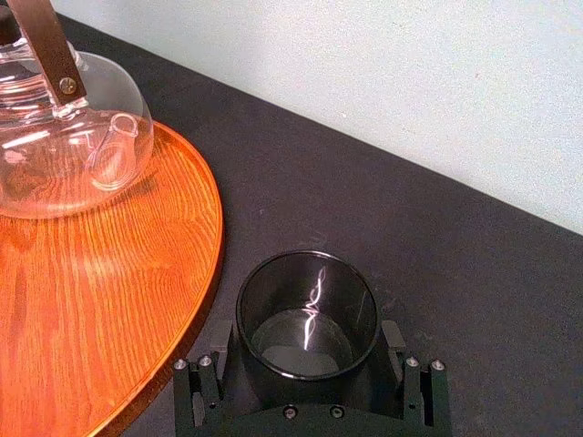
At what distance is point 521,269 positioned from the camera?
0.820ft

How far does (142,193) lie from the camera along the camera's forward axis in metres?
0.283

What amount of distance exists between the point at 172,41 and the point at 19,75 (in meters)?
0.264

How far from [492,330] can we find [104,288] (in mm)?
242

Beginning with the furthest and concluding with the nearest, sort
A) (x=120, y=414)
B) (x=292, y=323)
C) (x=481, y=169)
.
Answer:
(x=481, y=169)
(x=292, y=323)
(x=120, y=414)

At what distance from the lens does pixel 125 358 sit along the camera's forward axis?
0.194 metres

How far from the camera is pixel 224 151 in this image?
13.01 inches

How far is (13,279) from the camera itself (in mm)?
226

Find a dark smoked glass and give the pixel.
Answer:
(310,291)

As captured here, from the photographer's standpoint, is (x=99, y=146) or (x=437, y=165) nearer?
(x=99, y=146)

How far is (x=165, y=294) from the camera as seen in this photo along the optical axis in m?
0.222

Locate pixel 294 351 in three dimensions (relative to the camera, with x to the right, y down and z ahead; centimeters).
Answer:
(0.1, 7.3, 20.5)

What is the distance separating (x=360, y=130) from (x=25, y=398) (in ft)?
1.052

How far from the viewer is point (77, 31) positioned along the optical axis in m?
0.515

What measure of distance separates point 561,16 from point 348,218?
0.182m

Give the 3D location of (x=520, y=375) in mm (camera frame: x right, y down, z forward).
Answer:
(127, 85, 199)

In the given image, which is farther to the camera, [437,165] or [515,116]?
[437,165]

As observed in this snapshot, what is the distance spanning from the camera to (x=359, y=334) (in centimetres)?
18.4
